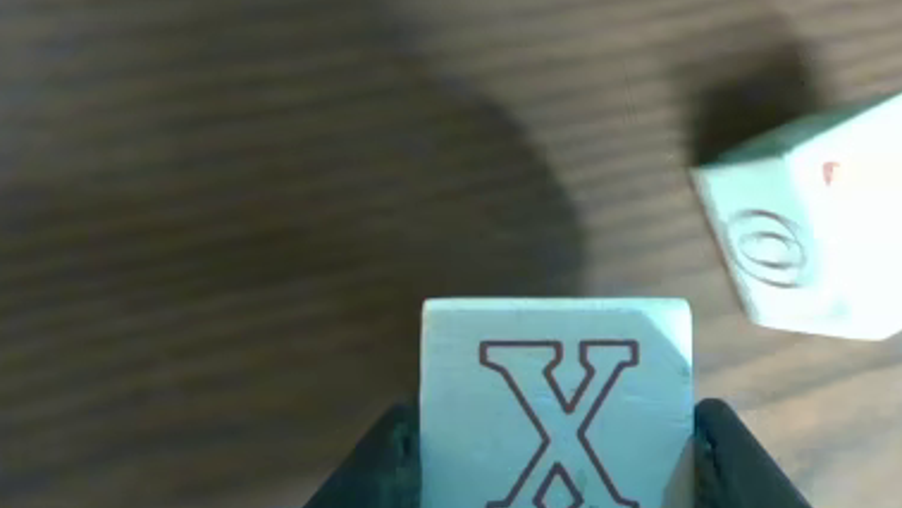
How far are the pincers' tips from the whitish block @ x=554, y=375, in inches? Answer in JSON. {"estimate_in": 0.6}
